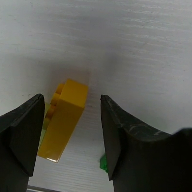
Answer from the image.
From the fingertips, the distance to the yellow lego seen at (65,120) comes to 1.8 centimetres.
